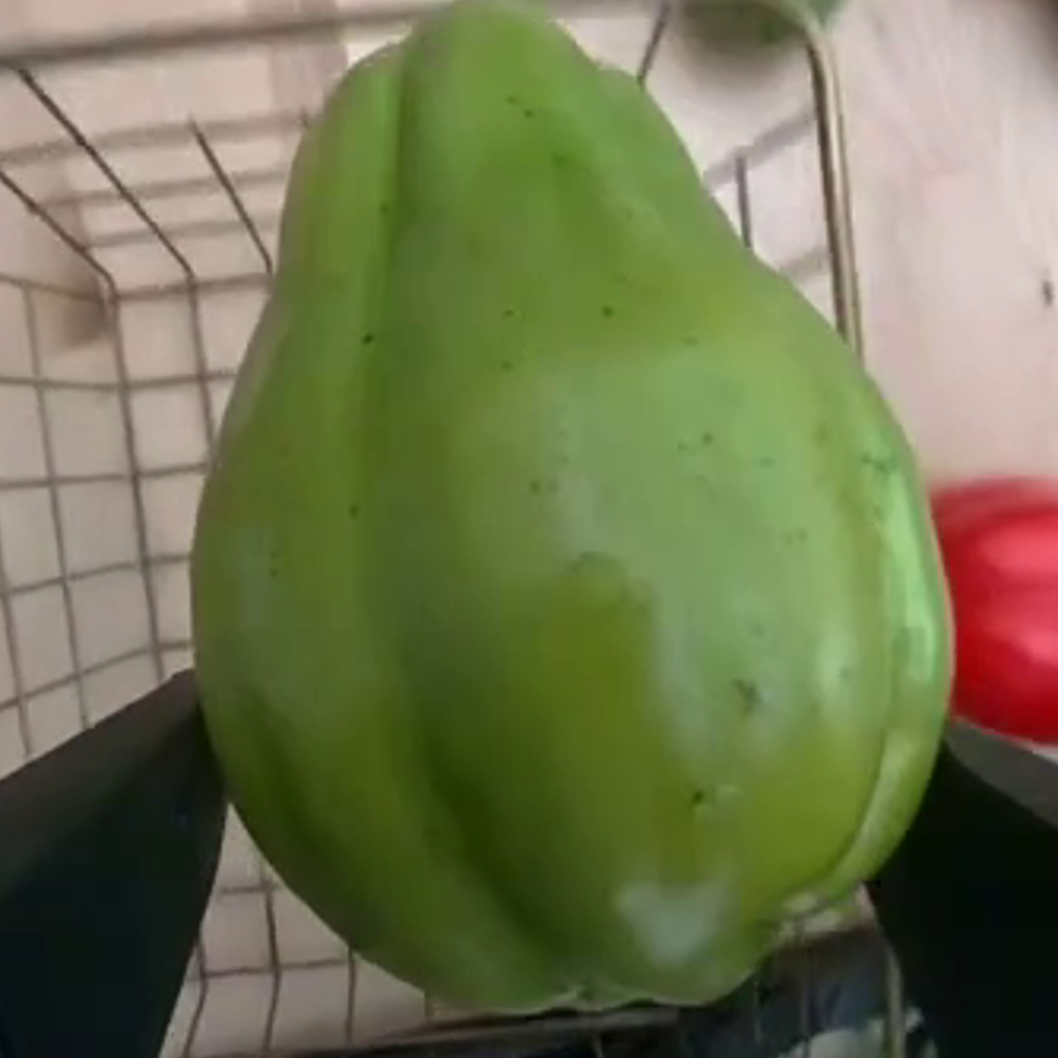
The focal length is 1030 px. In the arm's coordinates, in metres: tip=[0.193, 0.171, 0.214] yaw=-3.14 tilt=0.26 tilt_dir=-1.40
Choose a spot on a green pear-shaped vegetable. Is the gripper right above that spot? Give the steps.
Green pear-shaped vegetable: pixel (565, 540)
Spot straight below the gripper: (558, 717)
Error right in the image: about -0.001 m
Error up in the image: about 0.022 m
Image right, in the arm's axes = (cos(yaw), sin(yaw)) = (cos(-3.14), sin(-3.14)) = (-1.000, -0.002)
Image up, in the arm's axes = (-sin(yaw), cos(yaw)) = (0.002, -1.000)
Move = error right * image right + error up * image up = -0.001 * (-1.000, -0.002) + 0.022 * (0.002, -1.000) = (0.001, -0.022) m
New position = tip + move = (0.193, 0.171) + (0.001, -0.022) = (0.194, 0.149) m
Distance to move = sqrt(0.001^2 + (-0.022)^2) = 0.022 m
Lined up (within 0.02 m)? 0.022 >= 0.02, so no
